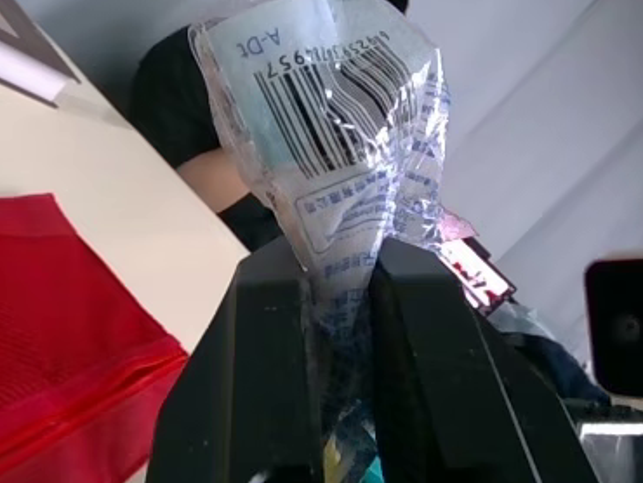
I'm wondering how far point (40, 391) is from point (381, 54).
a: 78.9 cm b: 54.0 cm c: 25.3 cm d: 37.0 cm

c

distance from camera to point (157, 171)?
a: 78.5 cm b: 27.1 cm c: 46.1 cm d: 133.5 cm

a

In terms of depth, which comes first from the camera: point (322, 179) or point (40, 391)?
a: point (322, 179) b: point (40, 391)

a

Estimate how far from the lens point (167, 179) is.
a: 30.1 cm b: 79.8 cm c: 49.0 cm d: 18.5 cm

b

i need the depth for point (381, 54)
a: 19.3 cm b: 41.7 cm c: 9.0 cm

c

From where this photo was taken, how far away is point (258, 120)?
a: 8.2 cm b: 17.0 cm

a

